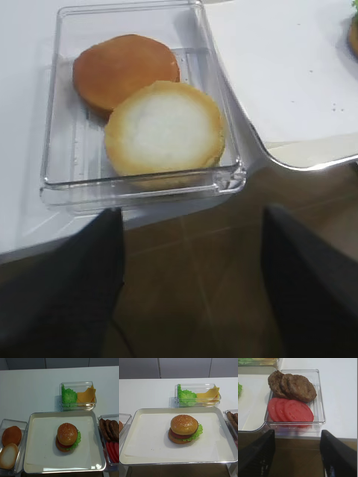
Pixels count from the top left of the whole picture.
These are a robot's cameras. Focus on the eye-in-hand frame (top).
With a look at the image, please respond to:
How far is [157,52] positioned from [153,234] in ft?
2.88

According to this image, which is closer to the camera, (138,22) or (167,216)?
(167,216)

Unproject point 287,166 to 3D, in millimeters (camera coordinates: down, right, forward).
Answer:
(-9, 83, 278)

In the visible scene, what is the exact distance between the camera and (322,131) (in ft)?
1.04

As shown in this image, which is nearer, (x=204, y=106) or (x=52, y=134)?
(x=204, y=106)

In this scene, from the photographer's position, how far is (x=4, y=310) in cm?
6.3

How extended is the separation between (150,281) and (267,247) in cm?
102.7

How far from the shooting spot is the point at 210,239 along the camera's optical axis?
3.750 ft

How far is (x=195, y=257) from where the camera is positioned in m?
1.12

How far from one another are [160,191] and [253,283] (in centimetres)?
90.2

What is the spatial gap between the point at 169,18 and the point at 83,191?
0.761ft

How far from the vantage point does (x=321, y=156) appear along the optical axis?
0.29m

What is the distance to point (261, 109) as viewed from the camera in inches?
13.01

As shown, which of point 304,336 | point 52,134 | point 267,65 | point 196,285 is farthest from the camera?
point 196,285

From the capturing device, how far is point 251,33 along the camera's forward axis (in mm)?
384

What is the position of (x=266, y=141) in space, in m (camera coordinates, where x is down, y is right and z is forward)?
(-0.032, 0.075, 0.311)

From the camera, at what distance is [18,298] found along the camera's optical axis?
0.224ft

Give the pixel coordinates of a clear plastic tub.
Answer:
(69, 141)
